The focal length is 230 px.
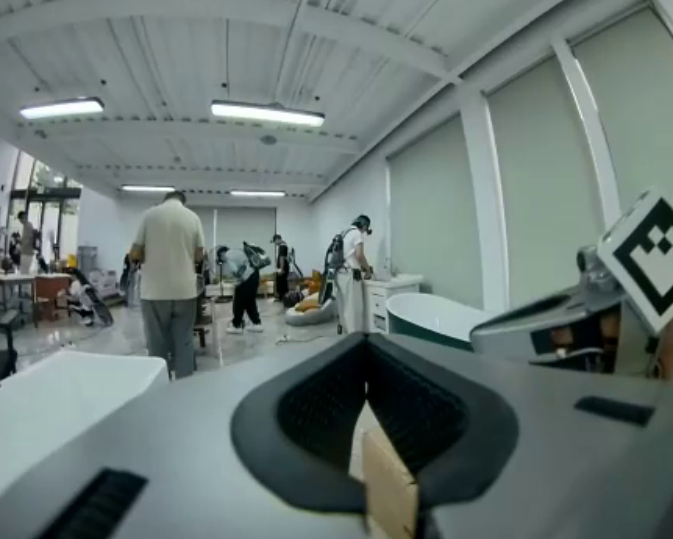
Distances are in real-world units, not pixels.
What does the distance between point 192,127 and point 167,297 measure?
231.9cm

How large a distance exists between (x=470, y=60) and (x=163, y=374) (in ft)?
10.04

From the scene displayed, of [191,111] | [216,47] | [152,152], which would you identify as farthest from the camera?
[152,152]

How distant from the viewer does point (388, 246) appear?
3358mm

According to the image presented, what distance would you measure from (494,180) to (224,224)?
198.41 inches

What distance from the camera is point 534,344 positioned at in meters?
0.13

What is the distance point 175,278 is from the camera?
5.506ft

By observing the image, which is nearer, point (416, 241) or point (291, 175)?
point (416, 241)

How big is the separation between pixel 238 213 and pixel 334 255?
316.0 cm

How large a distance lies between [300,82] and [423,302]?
103.02 inches

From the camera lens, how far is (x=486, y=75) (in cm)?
136.1

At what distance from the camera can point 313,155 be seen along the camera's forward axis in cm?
386.9

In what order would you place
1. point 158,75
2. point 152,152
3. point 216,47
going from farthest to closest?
point 152,152 → point 158,75 → point 216,47

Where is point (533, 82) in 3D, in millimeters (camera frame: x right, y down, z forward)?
(1608, -1462, 1139)

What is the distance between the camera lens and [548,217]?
4.499 feet

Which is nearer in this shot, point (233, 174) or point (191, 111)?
point (191, 111)

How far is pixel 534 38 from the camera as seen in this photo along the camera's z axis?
86.1 cm

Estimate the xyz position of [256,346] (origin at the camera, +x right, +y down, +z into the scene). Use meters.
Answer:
(-0.999, 0.980, 2.954)

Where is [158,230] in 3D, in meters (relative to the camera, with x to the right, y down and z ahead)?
(-1.354, -0.240, 1.571)

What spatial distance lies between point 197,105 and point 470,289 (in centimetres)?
371.2

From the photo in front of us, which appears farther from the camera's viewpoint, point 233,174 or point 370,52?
point 233,174

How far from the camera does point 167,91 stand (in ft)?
6.00

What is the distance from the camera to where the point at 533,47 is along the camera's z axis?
91.3 centimetres
